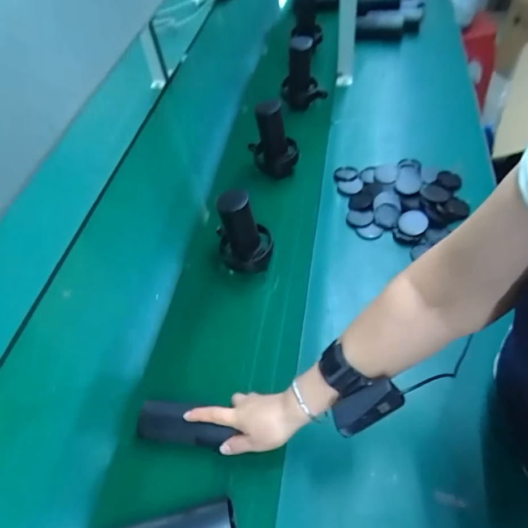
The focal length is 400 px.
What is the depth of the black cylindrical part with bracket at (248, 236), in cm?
68.8
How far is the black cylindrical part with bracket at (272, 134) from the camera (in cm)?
86.1
